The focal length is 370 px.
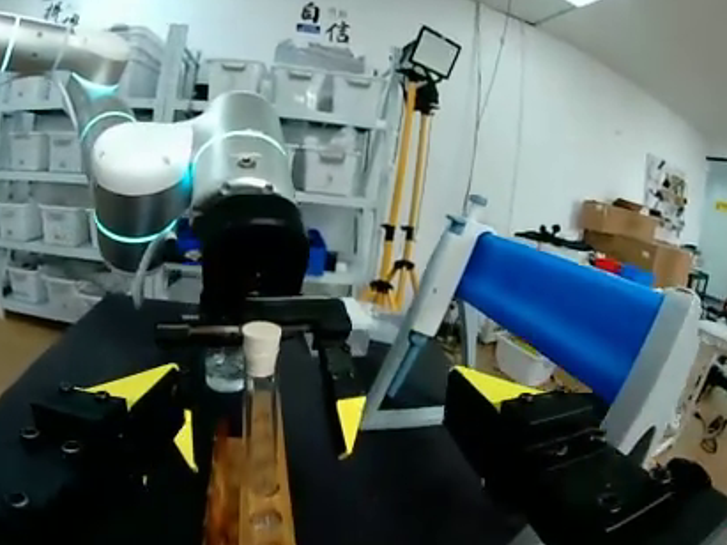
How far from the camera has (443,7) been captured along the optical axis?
224.4cm

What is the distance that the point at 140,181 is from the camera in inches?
11.29

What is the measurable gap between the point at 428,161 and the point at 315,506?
8.083 feet

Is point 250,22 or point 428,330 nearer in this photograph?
point 428,330

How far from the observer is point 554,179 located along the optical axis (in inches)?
111.65

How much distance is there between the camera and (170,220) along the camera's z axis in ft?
1.133

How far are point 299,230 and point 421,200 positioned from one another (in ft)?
7.989

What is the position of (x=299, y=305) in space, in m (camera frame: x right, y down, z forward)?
(-0.043, 0.023, 0.254)

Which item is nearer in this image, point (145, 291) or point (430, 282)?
point (430, 282)

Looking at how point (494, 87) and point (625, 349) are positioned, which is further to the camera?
point (494, 87)

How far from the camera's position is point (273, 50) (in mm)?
2054

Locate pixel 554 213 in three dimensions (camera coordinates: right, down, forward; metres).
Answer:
(1.673, -0.474, 2.916)

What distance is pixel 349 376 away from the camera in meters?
0.239

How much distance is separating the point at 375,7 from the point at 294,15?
1.909ft

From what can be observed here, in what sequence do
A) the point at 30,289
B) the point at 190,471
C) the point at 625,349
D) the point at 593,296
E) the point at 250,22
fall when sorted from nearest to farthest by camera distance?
1. the point at 625,349
2. the point at 593,296
3. the point at 190,471
4. the point at 30,289
5. the point at 250,22

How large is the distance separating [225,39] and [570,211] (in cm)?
308.4

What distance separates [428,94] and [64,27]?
71.12 inches

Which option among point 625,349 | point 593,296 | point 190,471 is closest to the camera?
point 625,349

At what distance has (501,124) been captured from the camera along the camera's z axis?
259.7 cm

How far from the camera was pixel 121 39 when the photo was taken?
1.520 feet

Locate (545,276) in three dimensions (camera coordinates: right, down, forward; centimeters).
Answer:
(13.8, 0.6, 25.9)

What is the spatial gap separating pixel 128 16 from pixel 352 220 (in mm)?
2170

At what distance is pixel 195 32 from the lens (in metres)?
1.889
